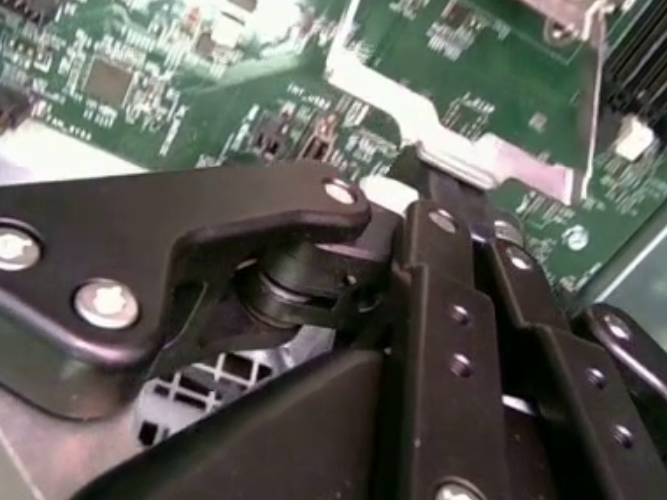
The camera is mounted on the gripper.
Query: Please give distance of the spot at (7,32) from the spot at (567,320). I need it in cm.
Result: approximately 16.2 cm
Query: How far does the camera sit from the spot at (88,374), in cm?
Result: approximately 6.9 cm
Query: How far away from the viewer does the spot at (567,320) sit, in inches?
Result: approximately 4.6 in
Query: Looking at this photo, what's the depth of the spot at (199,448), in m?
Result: approximately 0.067 m
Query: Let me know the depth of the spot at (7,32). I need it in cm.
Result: approximately 18.8 cm
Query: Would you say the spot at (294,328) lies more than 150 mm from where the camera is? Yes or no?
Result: no
